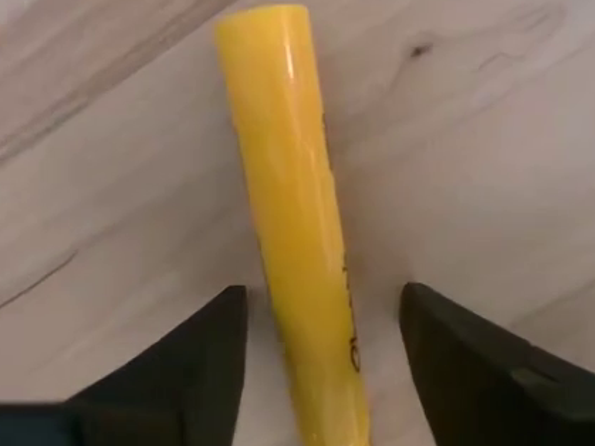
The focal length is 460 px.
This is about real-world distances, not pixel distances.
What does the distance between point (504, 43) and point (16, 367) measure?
0.125 m

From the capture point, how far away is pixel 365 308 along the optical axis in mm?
104

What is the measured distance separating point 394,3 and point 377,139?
0.085 ft

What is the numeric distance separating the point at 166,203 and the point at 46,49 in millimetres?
38

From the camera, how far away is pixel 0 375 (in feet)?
0.331

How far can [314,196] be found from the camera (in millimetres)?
88

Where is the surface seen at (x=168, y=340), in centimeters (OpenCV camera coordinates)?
(-2.1, 1.9, 7.3)

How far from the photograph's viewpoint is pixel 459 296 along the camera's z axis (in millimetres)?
105

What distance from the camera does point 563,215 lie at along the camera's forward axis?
10.3 cm

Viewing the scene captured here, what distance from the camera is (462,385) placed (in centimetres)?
7.9

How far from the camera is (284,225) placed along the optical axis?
88 mm

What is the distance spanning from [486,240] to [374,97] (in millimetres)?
39

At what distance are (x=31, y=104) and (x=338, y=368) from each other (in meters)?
0.082

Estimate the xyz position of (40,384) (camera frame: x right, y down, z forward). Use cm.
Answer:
(-5.9, 3.7, 10.2)

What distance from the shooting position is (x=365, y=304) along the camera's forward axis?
104 millimetres

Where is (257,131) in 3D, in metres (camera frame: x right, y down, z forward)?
(-0.007, -0.017, 0.084)

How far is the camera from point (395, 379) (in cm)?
10.8

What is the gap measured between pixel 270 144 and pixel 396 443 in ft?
0.257
